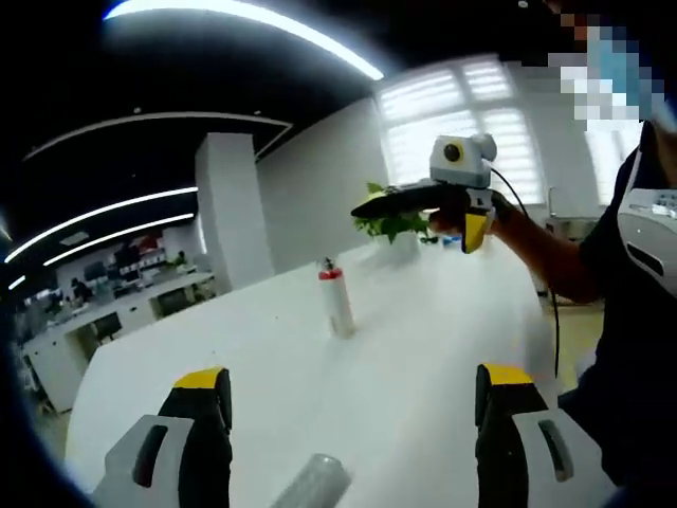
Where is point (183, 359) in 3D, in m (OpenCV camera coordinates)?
(-0.390, 0.216, 0.390)

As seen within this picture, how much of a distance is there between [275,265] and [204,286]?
1497mm

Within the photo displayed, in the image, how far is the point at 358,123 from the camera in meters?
2.52

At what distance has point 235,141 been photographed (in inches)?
96.32

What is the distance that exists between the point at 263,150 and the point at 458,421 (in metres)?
4.41

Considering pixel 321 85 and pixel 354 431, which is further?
pixel 321 85

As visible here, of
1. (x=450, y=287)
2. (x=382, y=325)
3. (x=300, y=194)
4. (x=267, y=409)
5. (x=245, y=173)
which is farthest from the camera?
(x=300, y=194)

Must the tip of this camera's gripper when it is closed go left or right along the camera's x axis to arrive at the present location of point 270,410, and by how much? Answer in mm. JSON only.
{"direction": "left", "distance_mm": 105}

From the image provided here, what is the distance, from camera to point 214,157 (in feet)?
7.40

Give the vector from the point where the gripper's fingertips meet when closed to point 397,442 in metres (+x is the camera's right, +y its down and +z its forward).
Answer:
(0.052, 0.129, 0.051)

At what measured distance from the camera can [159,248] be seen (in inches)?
155.71

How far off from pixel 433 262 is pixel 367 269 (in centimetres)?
28.1

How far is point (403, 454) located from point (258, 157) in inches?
184.43

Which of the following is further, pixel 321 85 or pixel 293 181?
pixel 293 181

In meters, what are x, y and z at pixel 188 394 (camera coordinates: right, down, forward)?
(-0.066, 0.052, 0.064)

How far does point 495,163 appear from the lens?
176.9 centimetres

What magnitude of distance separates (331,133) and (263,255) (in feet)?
6.42

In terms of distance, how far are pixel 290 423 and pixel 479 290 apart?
20.37 inches

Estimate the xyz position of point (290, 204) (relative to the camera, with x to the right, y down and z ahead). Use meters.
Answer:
(-0.979, -1.040, 3.549)

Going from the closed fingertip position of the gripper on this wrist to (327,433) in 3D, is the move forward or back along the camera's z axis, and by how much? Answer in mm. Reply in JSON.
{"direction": "forward", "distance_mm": 79}

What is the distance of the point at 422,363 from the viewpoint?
0.988 feet

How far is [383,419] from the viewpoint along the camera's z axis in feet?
0.70

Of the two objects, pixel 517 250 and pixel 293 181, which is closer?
pixel 517 250

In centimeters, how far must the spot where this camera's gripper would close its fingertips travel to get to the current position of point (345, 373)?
22.1

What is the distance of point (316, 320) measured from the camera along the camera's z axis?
0.54 metres

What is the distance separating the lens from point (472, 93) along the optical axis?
5.344ft

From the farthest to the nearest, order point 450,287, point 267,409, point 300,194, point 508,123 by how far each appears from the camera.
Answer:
point 300,194, point 508,123, point 450,287, point 267,409
